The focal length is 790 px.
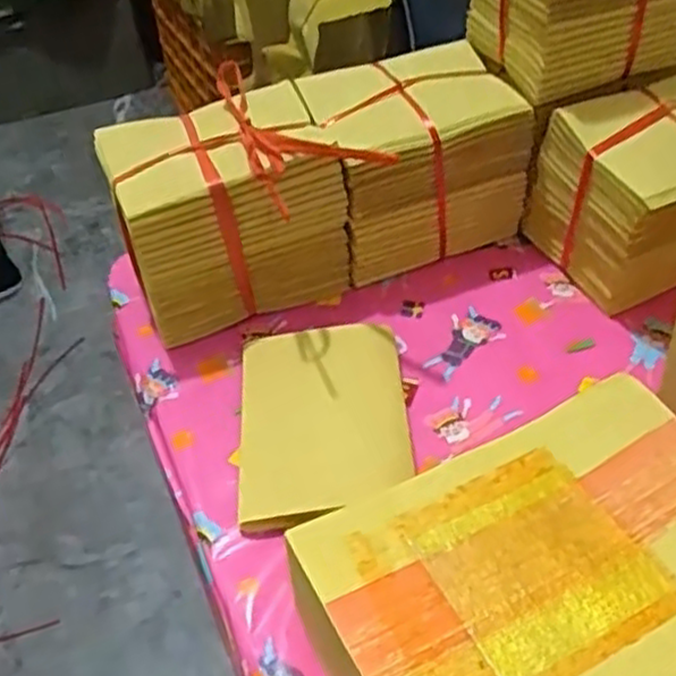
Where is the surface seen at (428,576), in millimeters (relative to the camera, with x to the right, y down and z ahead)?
(46, 122, 413)

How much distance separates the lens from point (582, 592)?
0.407 metres

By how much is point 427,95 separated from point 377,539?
365 mm

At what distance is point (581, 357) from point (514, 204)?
0.493 feet

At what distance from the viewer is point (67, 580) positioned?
132.9cm

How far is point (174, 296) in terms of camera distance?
23.57 inches

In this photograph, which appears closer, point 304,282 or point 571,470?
point 571,470

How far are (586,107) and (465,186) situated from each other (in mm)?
111

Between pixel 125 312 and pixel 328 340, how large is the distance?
0.178m

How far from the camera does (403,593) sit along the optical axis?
405mm

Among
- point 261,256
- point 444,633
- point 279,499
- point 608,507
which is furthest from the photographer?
point 261,256

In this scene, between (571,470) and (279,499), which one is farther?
(279,499)

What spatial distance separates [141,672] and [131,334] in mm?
775

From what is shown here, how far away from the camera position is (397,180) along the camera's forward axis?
60.8 cm

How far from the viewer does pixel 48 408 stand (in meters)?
1.561

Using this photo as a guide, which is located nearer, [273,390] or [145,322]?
[273,390]

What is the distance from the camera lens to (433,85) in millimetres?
627

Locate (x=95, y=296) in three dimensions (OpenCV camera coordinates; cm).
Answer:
(-54.0, -9.3, 177.9)

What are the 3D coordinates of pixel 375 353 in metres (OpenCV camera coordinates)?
(0.029, 0.011, 0.595)

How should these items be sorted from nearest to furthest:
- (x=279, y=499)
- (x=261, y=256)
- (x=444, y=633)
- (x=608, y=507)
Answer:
(x=444, y=633) → (x=608, y=507) → (x=279, y=499) → (x=261, y=256)

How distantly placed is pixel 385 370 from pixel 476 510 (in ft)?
0.550

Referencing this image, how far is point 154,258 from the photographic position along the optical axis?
574mm

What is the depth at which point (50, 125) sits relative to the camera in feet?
6.750
